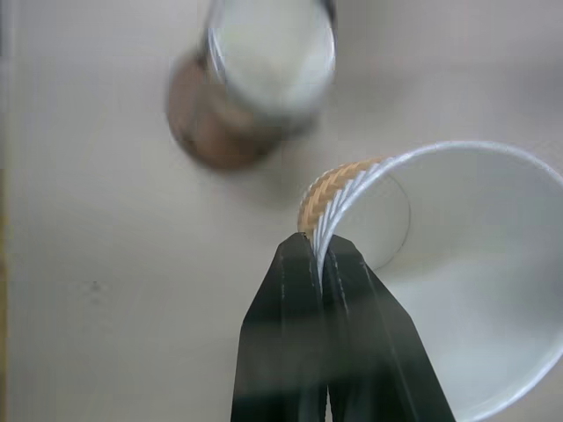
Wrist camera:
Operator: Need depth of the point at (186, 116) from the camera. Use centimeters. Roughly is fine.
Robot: Around 28 cm.
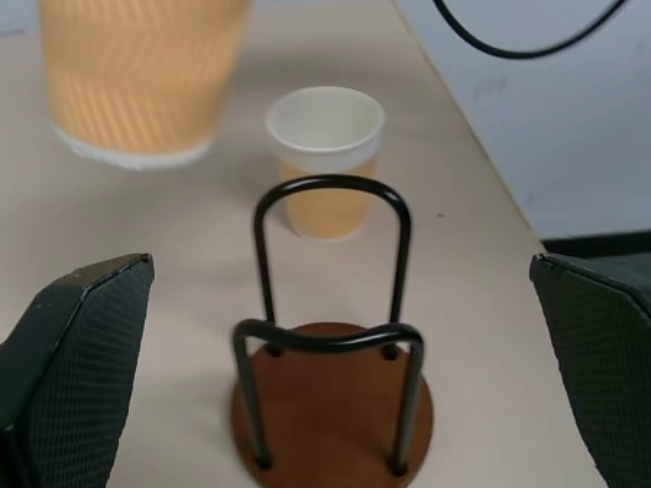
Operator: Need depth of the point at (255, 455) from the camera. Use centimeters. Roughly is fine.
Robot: Around 28 cm.
